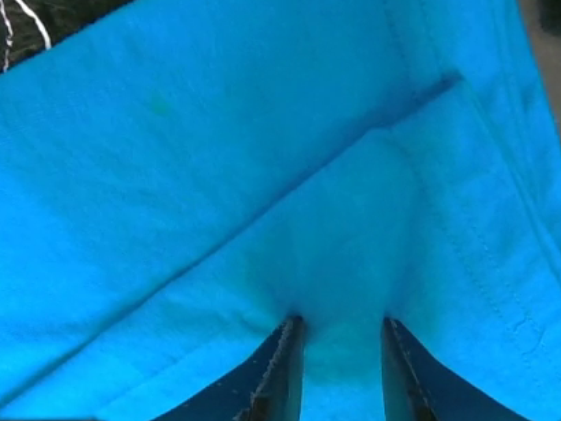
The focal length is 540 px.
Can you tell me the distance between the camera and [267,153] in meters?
0.13

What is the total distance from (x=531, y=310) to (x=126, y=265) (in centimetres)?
11.0

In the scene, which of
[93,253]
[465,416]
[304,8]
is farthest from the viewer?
[93,253]

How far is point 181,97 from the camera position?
0.403ft

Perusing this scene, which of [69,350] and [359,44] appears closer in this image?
[359,44]

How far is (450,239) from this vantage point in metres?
0.13

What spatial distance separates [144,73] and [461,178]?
2.97 inches

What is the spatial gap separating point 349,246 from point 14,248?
81mm

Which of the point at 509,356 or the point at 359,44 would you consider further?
the point at 509,356

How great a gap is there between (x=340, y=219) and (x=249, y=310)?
35 millimetres

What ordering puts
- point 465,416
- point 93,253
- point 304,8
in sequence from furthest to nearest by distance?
point 93,253 > point 304,8 > point 465,416

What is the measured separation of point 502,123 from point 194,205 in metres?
0.08

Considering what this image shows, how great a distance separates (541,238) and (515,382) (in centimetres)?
4.9

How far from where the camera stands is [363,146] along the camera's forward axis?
126 millimetres

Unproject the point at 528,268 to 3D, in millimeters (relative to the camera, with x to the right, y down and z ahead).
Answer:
(67, 15, 137)

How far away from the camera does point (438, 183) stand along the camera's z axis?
12.8 centimetres

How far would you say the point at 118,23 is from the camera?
11.7cm

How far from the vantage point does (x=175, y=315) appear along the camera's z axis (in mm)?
143

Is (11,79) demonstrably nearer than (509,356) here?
Yes

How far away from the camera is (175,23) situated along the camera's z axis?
0.383ft

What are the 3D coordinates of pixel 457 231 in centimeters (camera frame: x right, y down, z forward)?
(4.5, 0.5, 13.2)

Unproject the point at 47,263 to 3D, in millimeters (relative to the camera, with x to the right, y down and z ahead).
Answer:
(-57, 13, 138)

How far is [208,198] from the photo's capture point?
13.2 cm
